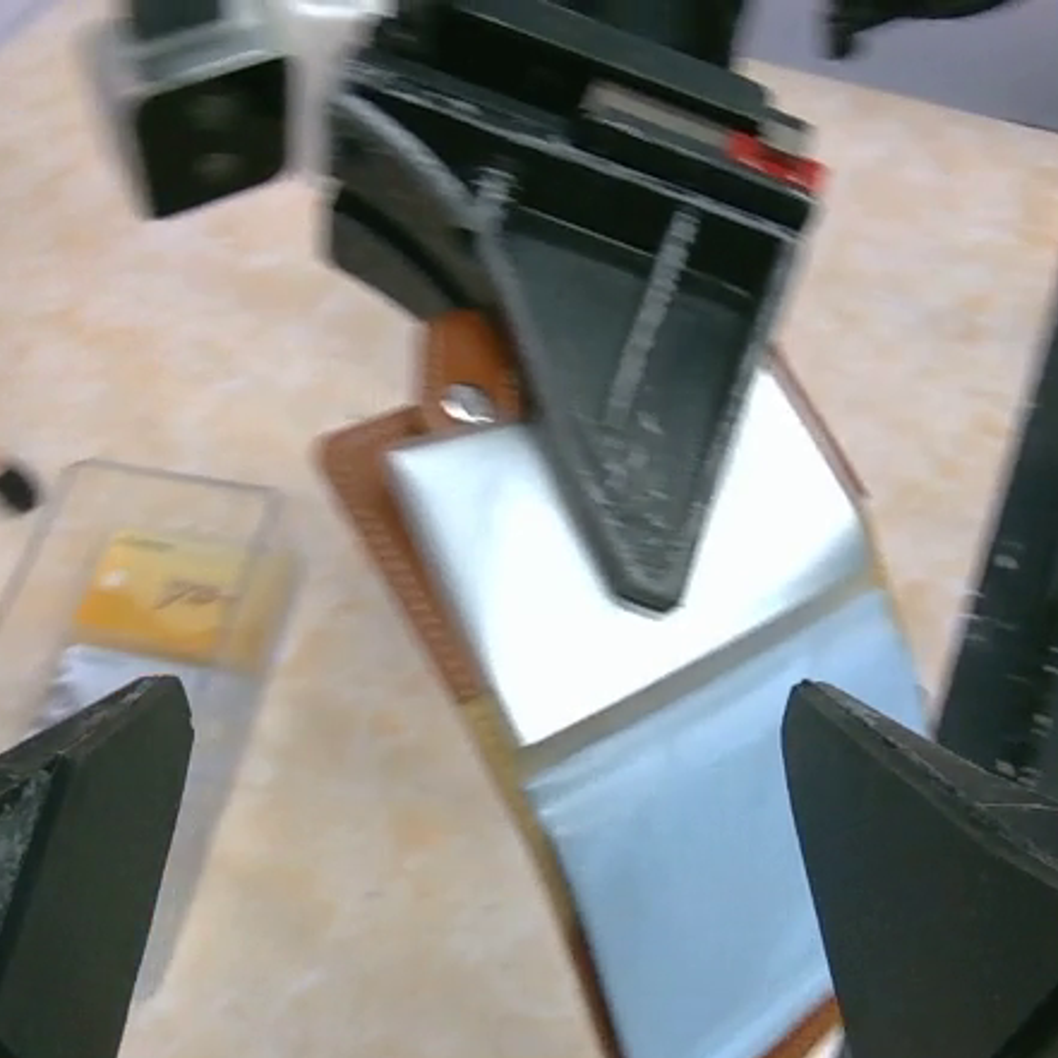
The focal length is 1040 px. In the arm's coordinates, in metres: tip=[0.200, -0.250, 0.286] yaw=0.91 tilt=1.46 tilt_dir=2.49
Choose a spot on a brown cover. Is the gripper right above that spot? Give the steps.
Brown cover: at (464, 346)
Going straight down, the gripper lands at: (533, 1049)
Offset right in the picture ≈ -0.005 m
Offset up in the picture ≈ 0.094 m
Picture right, in the arm's axes = (cos(yaw), sin(yaw)) = (cos(0.91), sin(0.91)) = (0.614, 0.790)
Picture up, in the arm's axes = (-sin(yaw), cos(yaw)) = (-0.790, 0.614)
Move = offset right * picture right + offset up * picture up = -0.005 * (0.614, 0.790) + 0.094 * (-0.790, 0.614) = (-0.077, 0.054) m
Target = tip + move = (0.200, -0.250) + (-0.077, 0.054) = (0.123, -0.196) m
Length of the move = sqrt((-0.077)^2 + 0.054^2) = 0.094 m
Lined up (within 0.02 m)? 0.094 >= 0.02, so no
